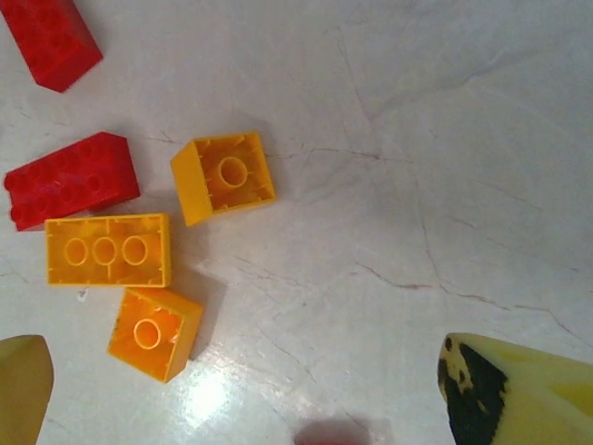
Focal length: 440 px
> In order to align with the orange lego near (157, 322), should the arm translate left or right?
left
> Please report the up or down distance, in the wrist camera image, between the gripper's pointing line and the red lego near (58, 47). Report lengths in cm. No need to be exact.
4 up
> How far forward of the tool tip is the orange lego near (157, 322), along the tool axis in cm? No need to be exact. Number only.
8
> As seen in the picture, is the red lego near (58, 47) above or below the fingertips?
above
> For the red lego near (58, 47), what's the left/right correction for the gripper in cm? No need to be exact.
9 left
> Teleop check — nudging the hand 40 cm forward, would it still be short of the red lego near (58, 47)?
no
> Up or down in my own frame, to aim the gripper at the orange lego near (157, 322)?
down
